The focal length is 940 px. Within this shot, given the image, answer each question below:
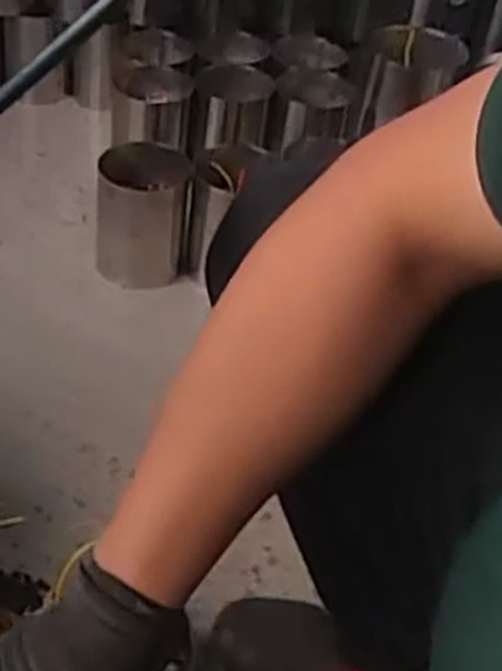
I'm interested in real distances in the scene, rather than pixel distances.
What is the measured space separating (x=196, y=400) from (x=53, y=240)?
92.7cm

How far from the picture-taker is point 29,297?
1246mm

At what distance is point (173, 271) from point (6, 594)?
21.99 inches

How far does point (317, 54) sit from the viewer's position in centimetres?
156.3

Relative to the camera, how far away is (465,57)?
3.813 feet

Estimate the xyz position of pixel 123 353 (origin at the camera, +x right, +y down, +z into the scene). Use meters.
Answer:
(-0.162, 0.022, 1.174)

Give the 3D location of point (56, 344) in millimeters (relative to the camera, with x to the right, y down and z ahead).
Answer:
(-248, 12, 1172)

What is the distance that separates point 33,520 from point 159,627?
1.728 feet

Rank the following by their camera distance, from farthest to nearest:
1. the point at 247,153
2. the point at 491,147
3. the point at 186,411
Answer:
the point at 247,153, the point at 186,411, the point at 491,147

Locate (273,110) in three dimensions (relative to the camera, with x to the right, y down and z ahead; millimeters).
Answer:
(29, -336, 1417)

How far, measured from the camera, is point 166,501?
489 millimetres

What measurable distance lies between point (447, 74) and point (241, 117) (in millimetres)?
328

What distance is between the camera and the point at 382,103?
1.159m

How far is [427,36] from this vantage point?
1.194 metres

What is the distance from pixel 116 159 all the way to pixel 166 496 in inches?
30.87

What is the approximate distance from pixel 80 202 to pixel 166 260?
0.730ft

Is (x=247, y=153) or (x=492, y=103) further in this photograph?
(x=247, y=153)

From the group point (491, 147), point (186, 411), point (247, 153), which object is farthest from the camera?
point (247, 153)

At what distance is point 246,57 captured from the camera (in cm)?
149.3

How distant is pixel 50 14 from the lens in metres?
1.595

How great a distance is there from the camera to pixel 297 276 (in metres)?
0.460

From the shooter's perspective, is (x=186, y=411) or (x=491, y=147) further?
(x=186, y=411)
